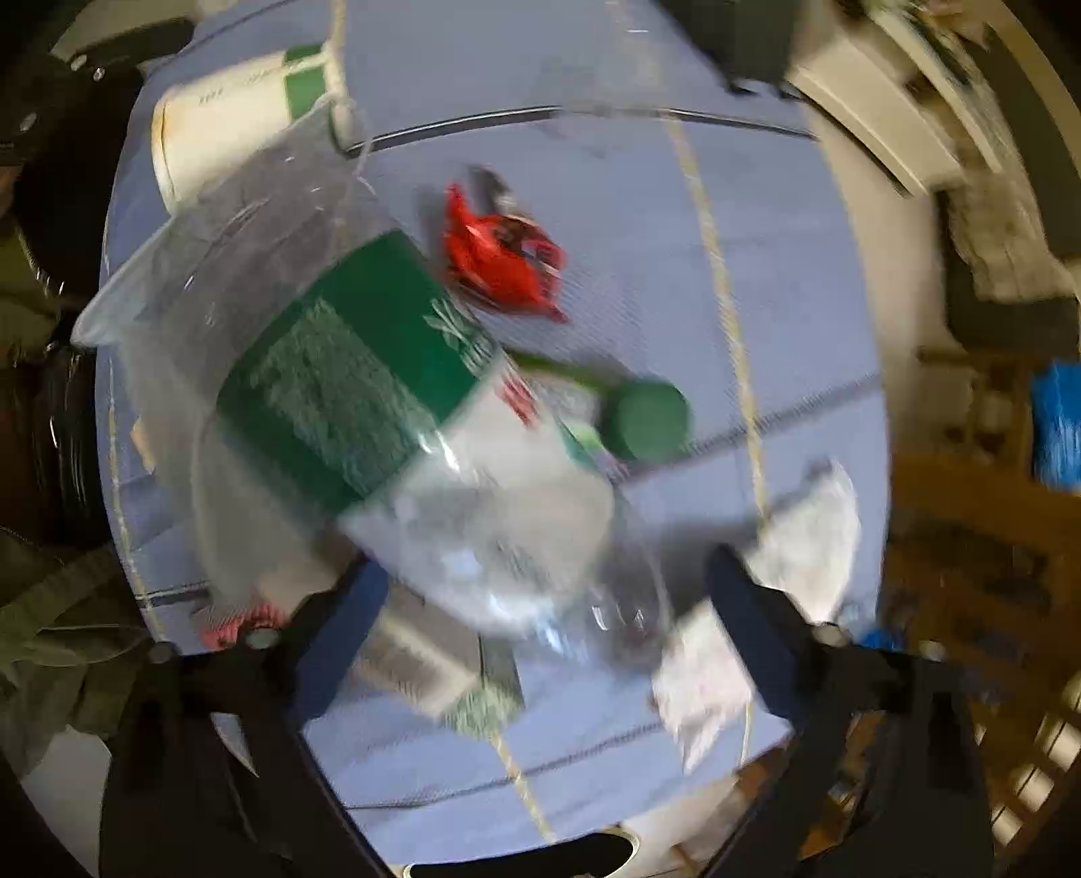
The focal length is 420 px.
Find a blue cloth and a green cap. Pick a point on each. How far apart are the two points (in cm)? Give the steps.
Blue cloth: pixel (782, 187), depth ≈ 17.8 cm
Green cap: pixel (643, 416), depth ≈ 16.2 cm
Gap across the image ≈ 16.5 cm
Depth gap = 17.8 - 16.2 = 1.6 cm
Total distance = √(gap across the image² + depth gap²) = √(16.5² + 1.6²) = 16.6 cm
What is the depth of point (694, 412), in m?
0.181
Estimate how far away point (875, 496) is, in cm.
21.7
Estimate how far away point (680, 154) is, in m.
0.165
